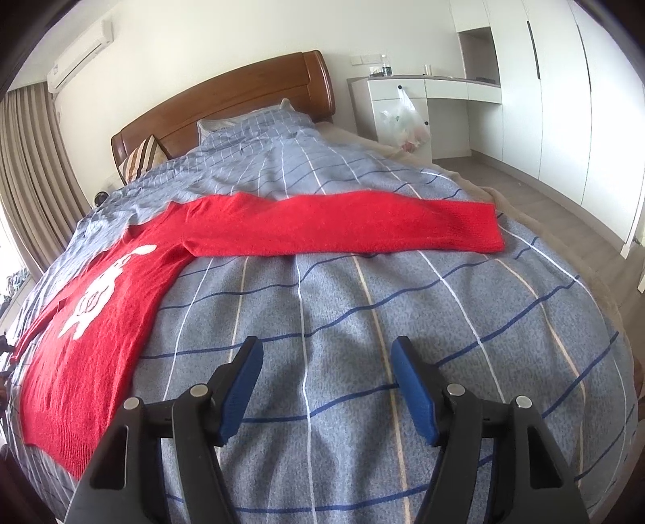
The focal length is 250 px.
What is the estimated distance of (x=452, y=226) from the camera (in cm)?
18.6

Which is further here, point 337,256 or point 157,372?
point 337,256

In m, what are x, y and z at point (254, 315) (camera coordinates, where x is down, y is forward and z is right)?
(0.027, 0.171, -0.051)

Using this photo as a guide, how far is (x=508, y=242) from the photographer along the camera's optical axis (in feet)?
0.522

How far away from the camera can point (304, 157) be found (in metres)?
0.396

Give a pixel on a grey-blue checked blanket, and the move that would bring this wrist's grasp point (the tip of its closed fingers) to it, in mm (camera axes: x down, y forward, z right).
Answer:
(363,323), offset (-10, 16, 21)

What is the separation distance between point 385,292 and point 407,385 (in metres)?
0.078

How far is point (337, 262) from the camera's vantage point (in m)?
0.195

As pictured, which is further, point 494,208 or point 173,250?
point 173,250

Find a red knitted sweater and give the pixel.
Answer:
(101, 323)

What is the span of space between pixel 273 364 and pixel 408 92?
171.2cm

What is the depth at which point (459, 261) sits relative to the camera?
15.7cm

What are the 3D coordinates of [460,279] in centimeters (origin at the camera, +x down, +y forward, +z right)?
(0.1, 14.5, 8.7)

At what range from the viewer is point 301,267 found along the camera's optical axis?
20.2 cm

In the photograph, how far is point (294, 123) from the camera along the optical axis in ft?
3.426

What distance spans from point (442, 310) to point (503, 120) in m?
2.198

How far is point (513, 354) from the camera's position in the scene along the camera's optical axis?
94 mm

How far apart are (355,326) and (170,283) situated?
0.197 m

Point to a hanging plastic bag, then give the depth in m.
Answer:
[403,121], 1.286 m

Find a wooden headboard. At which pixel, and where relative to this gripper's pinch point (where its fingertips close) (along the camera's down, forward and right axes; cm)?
[226, 101], offset (-127.3, 118.2, -69.8)

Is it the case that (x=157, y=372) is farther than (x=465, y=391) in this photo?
Yes
